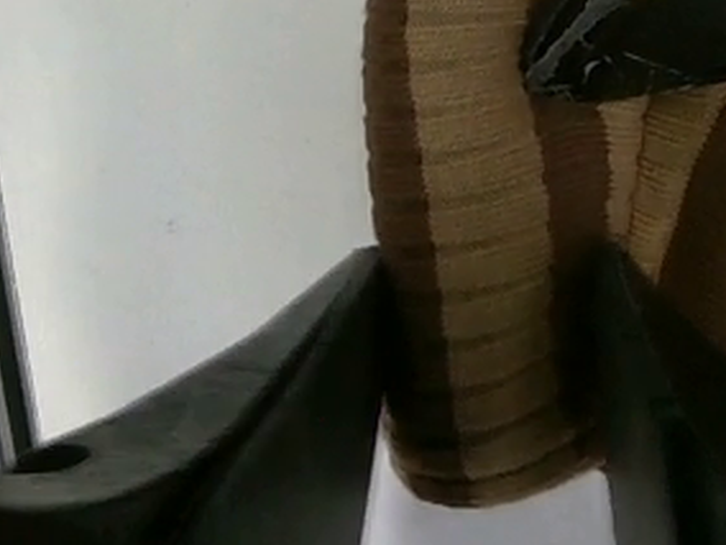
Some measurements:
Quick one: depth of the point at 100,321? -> The depth of the point at 100,321 is 19.0cm.
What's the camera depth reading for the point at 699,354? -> From where the picture was taken, the point at 699,354 is about 9.9cm away.
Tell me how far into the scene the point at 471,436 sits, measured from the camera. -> From where the picture was taken, the point at 471,436 is about 14.0cm away.
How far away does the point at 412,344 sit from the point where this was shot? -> The range from the camera to the point at 412,344 is 14.1cm.
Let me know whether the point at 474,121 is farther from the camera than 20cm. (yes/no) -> no
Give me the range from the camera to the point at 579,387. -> In this image, the depth of the point at 579,387 is roughly 14.4cm.
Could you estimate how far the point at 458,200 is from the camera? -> The z-distance from the camera to the point at 458,200 is 13.3cm.
